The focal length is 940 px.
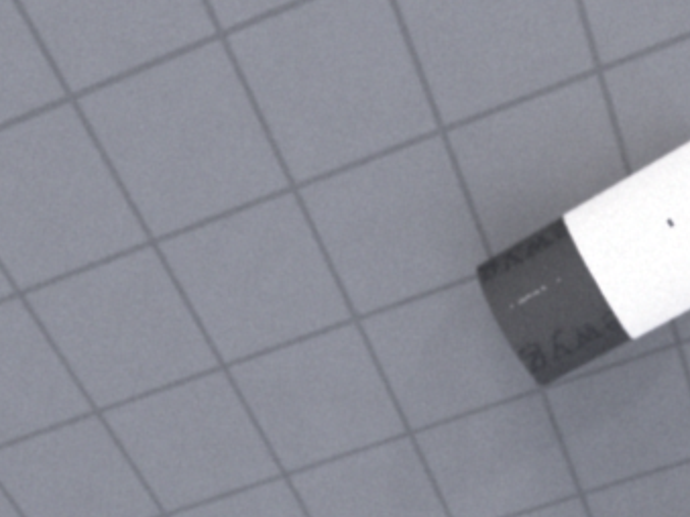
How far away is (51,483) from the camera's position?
26.7cm

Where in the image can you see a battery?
[629,259]

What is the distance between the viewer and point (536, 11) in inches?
8.24

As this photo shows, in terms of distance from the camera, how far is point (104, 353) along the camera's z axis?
0.25 m

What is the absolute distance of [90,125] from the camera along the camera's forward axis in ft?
0.74

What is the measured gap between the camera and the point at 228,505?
268mm

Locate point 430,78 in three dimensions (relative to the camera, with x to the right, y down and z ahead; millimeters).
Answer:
(20, -41, 216)

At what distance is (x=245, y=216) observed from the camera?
23.2 cm

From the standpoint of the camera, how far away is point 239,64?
21.8 cm

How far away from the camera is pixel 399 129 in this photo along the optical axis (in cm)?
22.1
